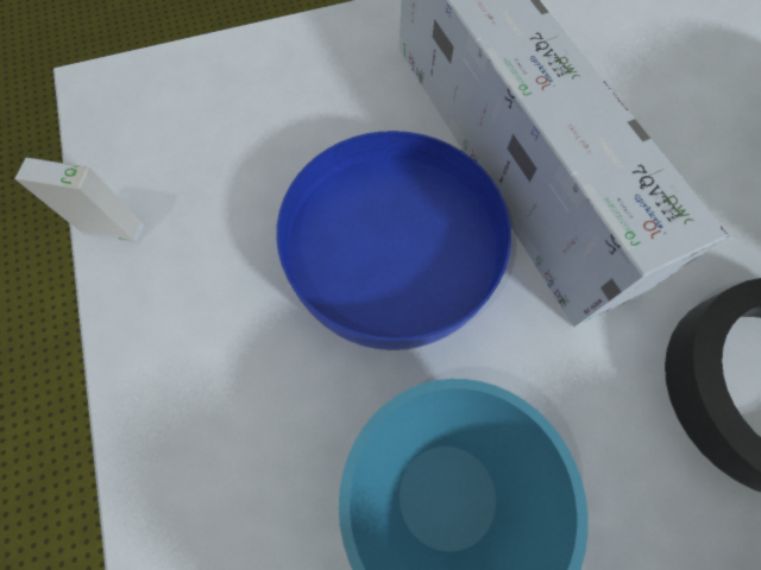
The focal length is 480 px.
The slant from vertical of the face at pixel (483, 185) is 3°.
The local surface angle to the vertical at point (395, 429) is 24°.
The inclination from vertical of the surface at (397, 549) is 29°.
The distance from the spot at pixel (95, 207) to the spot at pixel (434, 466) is 204 millimetres.
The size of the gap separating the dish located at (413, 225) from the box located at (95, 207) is 82 millimetres.
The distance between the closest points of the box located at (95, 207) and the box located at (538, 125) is 188 millimetres.
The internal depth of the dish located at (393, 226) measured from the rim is 21 millimetres.
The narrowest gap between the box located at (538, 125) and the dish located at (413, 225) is 8 millimetres.
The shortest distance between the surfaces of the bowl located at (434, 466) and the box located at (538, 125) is 61 millimetres.
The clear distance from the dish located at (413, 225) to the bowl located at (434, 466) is 27 millimetres.
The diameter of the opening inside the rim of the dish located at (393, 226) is 115 millimetres.
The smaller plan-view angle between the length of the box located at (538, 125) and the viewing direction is 26°.
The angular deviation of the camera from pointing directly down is 21°.
